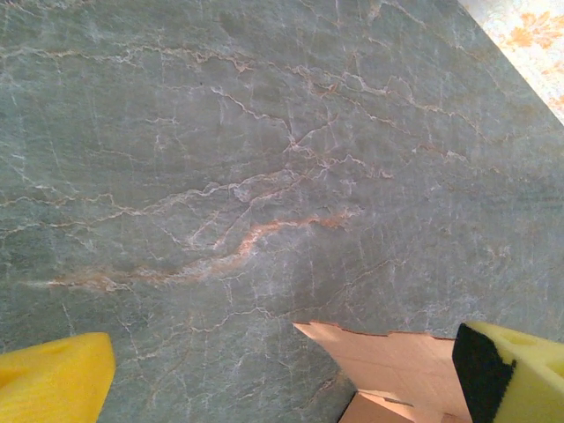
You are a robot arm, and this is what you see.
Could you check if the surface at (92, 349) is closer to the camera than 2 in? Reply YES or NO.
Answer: NO
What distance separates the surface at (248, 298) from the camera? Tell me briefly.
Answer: That's 7.4 in.
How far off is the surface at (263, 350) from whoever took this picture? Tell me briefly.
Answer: Roughly 7.6 in from the viewpoint.
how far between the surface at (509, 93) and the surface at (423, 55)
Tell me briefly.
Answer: Somewhere around 6.6 in.
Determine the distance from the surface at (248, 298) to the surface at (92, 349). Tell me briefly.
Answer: About 4.4 in apart.
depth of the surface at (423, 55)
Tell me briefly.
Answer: 11.5 in or so.
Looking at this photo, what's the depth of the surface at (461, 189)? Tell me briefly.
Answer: Close to 12.6 in.
